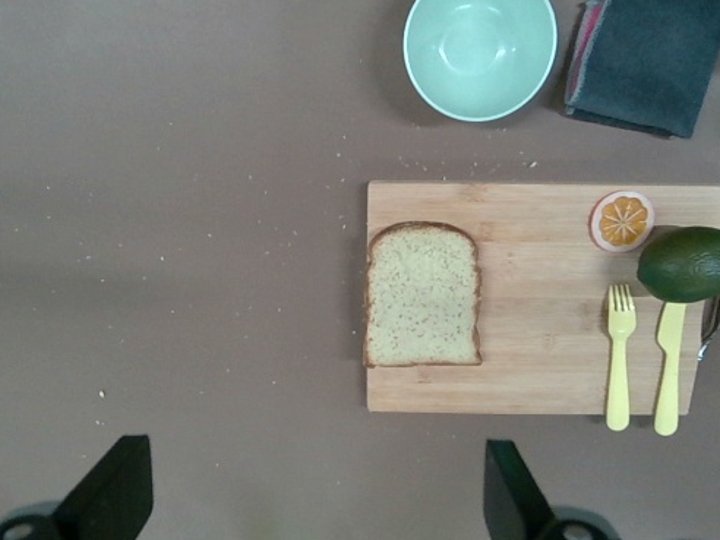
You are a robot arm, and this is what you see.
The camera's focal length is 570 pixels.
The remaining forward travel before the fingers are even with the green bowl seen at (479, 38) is 33.7 centimetres.
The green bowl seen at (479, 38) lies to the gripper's right.
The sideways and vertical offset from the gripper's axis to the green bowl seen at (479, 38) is 11.4 centimetres to the right and 19.8 centimetres up.
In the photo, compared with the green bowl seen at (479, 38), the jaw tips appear lower.
